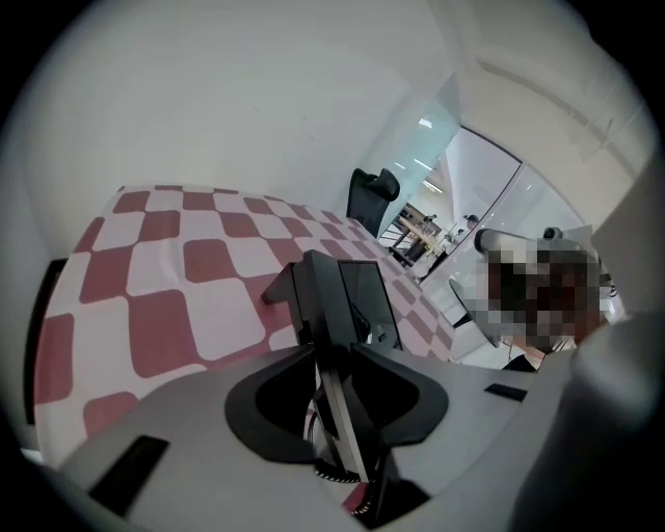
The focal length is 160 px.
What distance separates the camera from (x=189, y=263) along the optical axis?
6.45 inches

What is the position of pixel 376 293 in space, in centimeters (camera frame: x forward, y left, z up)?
(16.9, -5.0, -3.1)

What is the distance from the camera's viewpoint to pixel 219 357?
0.382 ft

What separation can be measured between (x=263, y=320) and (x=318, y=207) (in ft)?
4.213

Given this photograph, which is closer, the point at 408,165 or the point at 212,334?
the point at 212,334

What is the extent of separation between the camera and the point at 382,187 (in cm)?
100.2

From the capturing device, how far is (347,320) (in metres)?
0.125

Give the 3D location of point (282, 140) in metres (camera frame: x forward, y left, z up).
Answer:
(0.758, 0.294, 0.739)

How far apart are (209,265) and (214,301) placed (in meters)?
0.059

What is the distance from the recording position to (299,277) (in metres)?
0.124

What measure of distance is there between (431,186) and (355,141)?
280.1 cm

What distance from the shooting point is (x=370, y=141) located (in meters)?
1.063

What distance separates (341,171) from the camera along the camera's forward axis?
1.161m

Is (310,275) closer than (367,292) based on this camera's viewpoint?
Yes

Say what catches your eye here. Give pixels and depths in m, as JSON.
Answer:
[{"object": "red-and-white checked cloth", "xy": [202, 260], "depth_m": 0.178}]

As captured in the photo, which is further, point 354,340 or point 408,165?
point 408,165

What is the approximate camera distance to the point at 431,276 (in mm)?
1955

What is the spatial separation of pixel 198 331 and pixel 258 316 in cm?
6.7
